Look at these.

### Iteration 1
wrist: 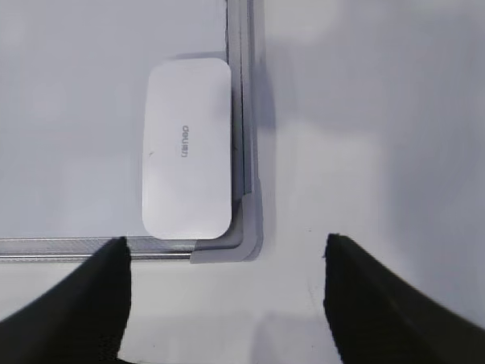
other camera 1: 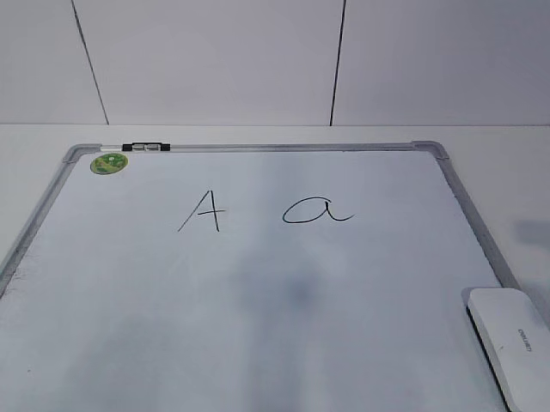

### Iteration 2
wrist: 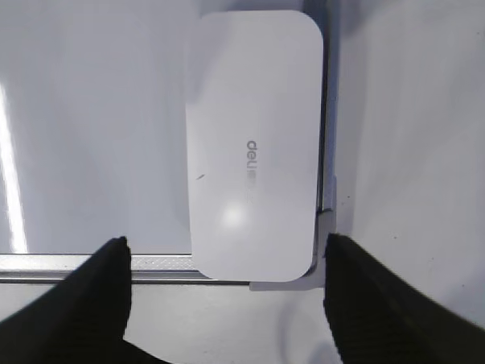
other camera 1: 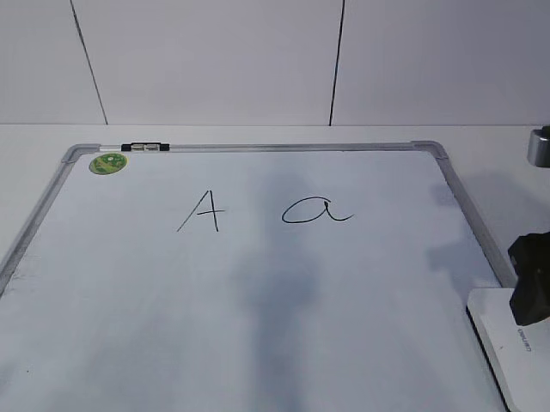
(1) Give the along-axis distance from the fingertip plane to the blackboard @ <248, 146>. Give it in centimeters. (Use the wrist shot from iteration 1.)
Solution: About 18 centimeters
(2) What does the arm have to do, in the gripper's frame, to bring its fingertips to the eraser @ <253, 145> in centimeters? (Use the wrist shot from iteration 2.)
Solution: 1 centimeter right, 1 centimeter up, 7 centimeters forward
